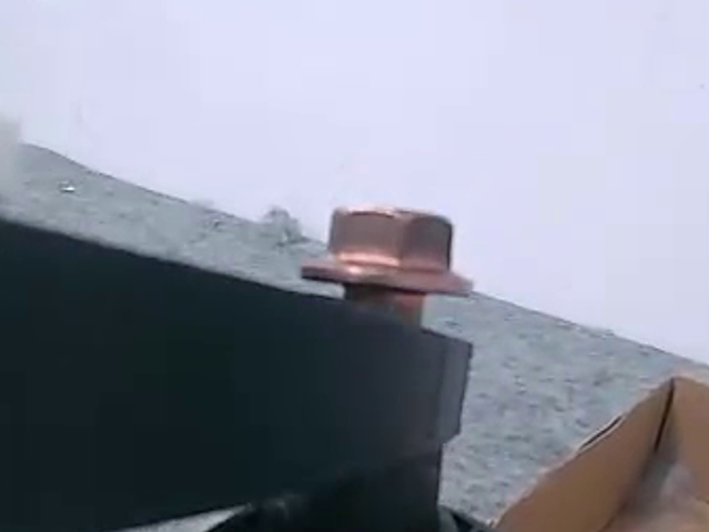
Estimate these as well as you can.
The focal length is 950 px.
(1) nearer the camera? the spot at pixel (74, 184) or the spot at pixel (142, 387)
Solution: The spot at pixel (142, 387)
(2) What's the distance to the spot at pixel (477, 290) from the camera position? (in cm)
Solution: 51.1 centimetres
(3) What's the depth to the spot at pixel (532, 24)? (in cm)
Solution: 46.7 centimetres
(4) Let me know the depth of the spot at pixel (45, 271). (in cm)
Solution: 6.8 centimetres
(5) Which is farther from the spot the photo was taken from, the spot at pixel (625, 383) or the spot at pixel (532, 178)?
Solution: The spot at pixel (532, 178)
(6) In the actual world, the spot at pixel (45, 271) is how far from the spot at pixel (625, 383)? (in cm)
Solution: 37.5 centimetres
